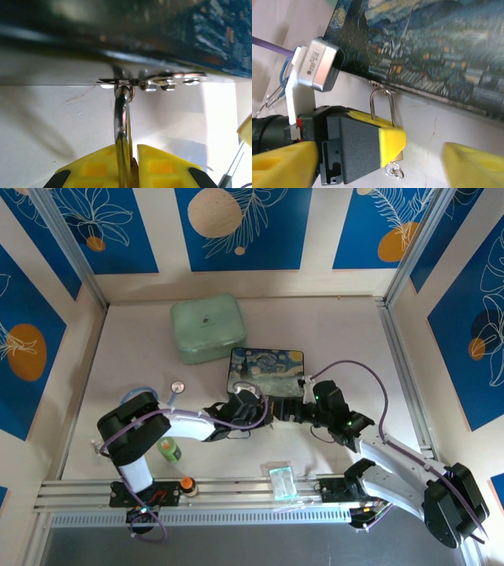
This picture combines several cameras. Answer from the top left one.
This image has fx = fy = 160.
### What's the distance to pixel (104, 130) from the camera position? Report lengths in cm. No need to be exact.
approximately 12 cm

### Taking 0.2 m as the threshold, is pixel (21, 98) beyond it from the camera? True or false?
false

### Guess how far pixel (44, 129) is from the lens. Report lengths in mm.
approximately 90 mm

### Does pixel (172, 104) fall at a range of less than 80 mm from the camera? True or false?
false

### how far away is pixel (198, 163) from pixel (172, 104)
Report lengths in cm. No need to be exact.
approximately 13 cm

